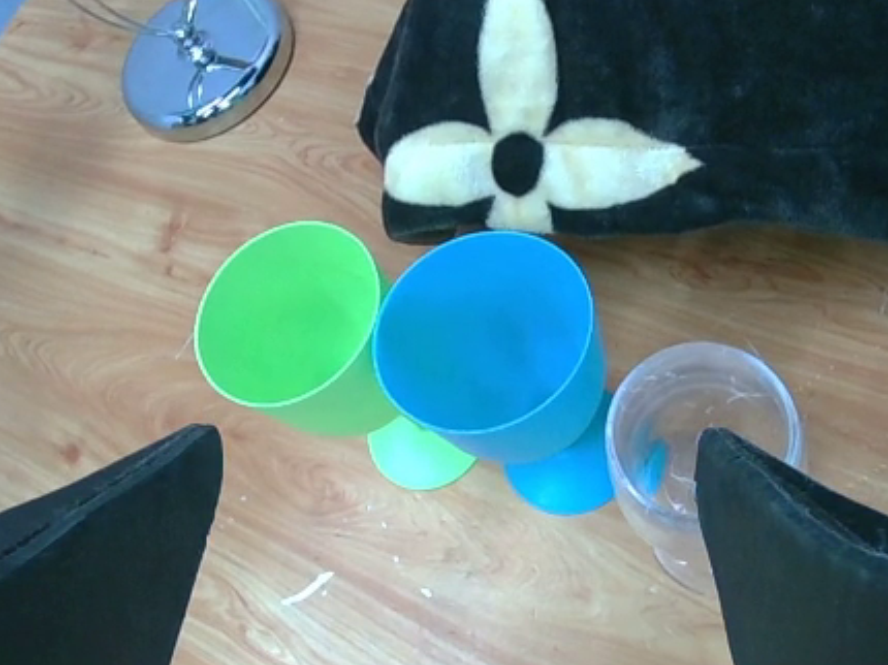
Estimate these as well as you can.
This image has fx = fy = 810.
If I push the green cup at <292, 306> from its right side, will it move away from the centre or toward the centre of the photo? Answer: Away from the centre
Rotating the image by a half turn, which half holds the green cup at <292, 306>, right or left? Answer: Right
